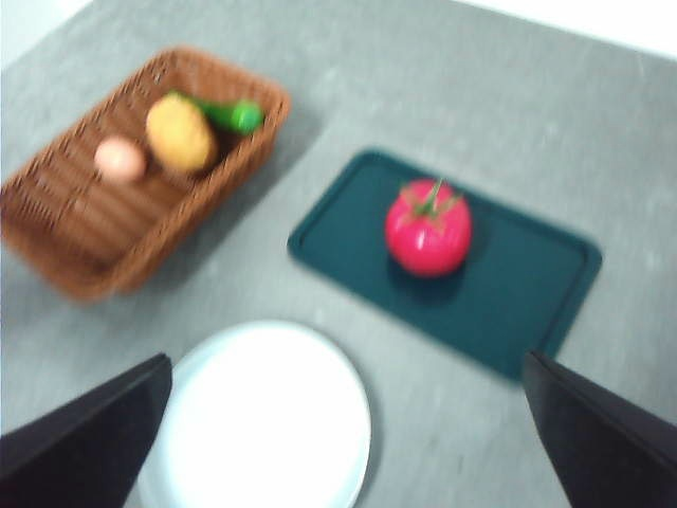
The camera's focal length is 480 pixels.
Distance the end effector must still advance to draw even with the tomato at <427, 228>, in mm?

276 millimeters

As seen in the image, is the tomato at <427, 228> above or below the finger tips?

above

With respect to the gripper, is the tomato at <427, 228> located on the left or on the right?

right

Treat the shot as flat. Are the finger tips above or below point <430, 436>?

above

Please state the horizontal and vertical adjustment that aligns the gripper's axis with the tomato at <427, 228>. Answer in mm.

right by 68 millimeters, then down by 53 millimeters

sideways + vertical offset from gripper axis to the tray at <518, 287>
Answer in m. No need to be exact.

right by 0.16 meters, then down by 0.11 meters

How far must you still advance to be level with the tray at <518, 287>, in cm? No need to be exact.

29 centimeters

